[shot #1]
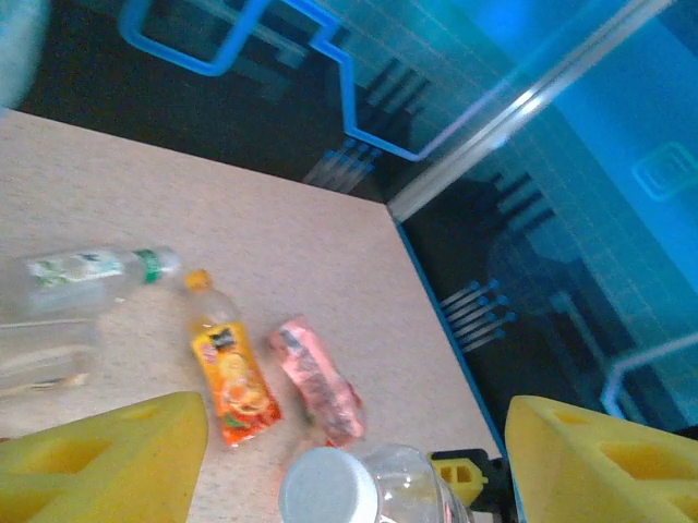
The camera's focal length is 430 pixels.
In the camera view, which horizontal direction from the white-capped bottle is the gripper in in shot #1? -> right
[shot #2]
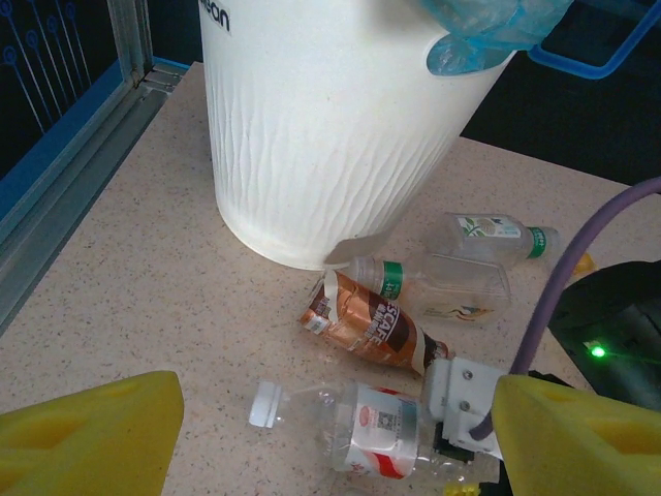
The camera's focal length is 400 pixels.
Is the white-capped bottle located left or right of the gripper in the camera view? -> right
